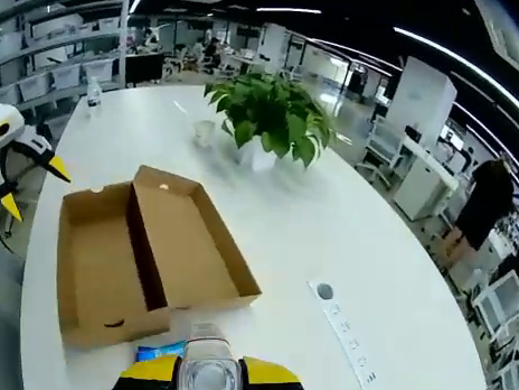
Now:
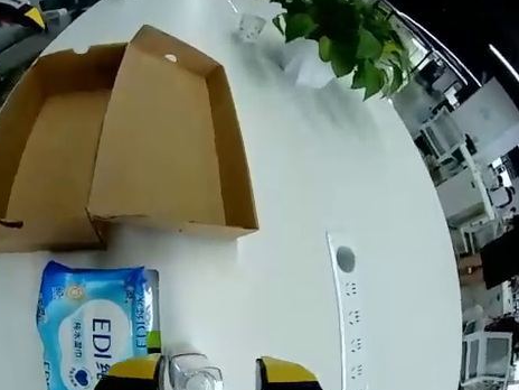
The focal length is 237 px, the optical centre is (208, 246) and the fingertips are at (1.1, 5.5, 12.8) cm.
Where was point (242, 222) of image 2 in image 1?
[251, 291]
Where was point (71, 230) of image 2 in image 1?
[148, 321]
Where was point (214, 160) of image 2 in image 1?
[217, 255]
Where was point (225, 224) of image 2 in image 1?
[240, 296]
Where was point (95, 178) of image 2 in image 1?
[166, 285]
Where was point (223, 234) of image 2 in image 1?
[241, 303]
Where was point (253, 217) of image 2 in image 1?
[256, 287]
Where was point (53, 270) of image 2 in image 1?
[146, 349]
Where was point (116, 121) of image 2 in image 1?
[158, 247]
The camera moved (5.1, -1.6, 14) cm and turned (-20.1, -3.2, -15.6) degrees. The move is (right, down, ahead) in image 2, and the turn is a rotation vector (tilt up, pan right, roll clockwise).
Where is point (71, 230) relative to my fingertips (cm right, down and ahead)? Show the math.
In image 1: (148, 321)
Lens distortion: too large to triangulate
Depth by eye ≈ 18.0 cm
Right of the camera ≈ -11.9 cm
Down from the camera ≈ -1.4 cm
From the fingertips = (right, down, depth) − fingertips = (-11.9, -1.4, 18.0) − (1.1, 5.5, 12.8) = (-13.0, -6.9, 5.2) cm
If I closed now, would that point be between the fingertips? no
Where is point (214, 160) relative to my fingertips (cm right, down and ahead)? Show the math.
In image 1: (217, 255)
Lens distortion: small
Corrected for the turn = (217, 255) rotated by (20.1, 3.2, 15.6) degrees = (240, 174)
Parallax in x = 240 − 214 = 26 px
Pixels from centre = 240 − 208 = 32 px
Depth = (focal length × move right − pixels from centre × move ahead) / parallax = (237 × 5.1 − 32 × 14) / 26 = (1208.7 − 448) / 26 = 760.7 / 26 = 29.3 cm
Right of the camera ≈ 0.8 cm
Down from the camera ≈ -11.1 cm
From the fingertips = (right, down, depth) − fingertips = (0.8, -11.1, 29.3) − (1.1, 5.5, 12.8) = (-0.3, -16.6, 16.5) cm
If I closed now, would that point be between the fingertips? no
